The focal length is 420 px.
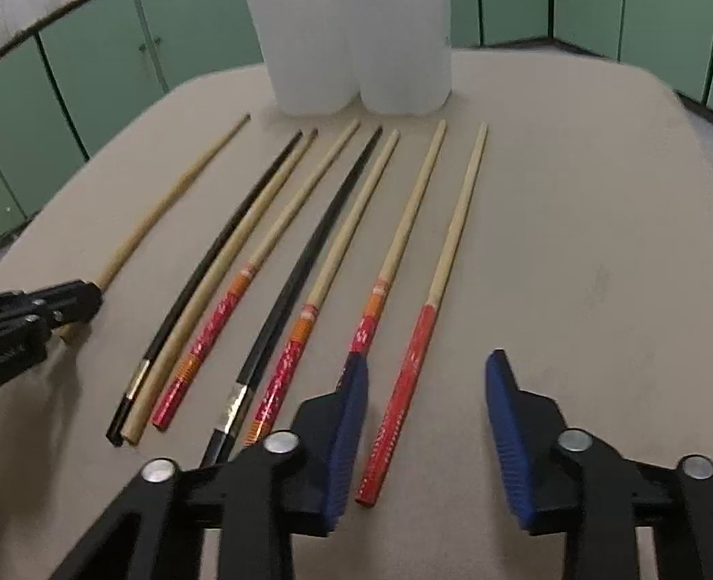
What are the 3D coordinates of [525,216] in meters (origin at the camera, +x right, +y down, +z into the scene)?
(0.082, -0.036, 0.191)

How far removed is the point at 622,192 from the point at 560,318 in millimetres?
98

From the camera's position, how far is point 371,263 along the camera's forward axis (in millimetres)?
190

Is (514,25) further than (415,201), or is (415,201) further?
(514,25)

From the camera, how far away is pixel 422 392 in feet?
0.469

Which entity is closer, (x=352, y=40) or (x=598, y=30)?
(x=352, y=40)

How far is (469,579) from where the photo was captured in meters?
0.097

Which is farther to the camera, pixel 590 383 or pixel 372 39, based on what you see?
pixel 372 39

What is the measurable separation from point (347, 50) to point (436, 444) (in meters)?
0.269

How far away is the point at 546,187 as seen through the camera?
0.202m

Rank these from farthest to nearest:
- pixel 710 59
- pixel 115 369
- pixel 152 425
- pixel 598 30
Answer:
pixel 598 30 → pixel 710 59 → pixel 115 369 → pixel 152 425

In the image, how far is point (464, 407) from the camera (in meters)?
0.135

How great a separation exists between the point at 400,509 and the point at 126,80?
1718mm

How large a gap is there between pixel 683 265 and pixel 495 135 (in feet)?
0.482

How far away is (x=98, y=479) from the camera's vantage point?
0.140 meters

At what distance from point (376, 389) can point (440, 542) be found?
5.9 centimetres

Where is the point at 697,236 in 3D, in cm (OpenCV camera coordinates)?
(16.5, -2.3, 15.5)

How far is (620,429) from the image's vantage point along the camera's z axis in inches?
4.48

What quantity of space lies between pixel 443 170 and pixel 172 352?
0.565 feet

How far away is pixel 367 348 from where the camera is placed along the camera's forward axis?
0.522ft

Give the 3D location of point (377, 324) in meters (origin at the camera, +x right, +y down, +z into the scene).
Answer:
(0.008, 0.014, 0.167)

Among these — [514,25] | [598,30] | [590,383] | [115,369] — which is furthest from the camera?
[514,25]

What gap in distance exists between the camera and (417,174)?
9.11 inches
